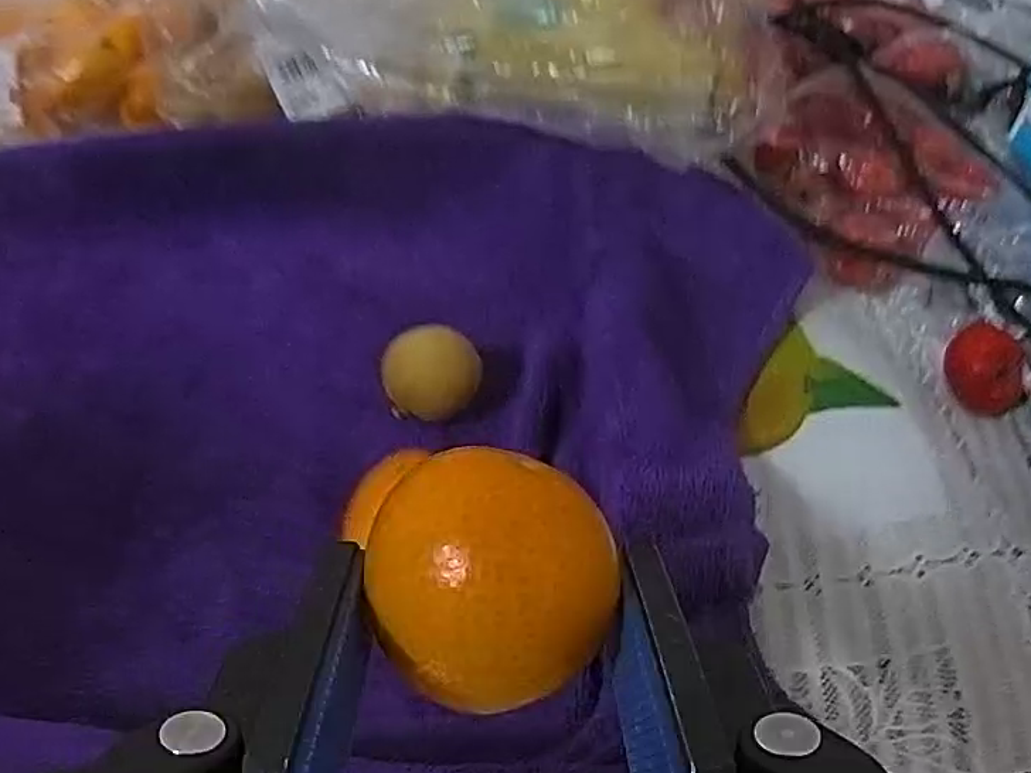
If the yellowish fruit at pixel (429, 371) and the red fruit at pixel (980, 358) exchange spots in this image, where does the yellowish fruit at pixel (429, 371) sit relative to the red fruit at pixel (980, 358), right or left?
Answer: Right
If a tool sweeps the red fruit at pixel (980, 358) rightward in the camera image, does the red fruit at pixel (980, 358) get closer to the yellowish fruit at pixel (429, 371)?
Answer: No
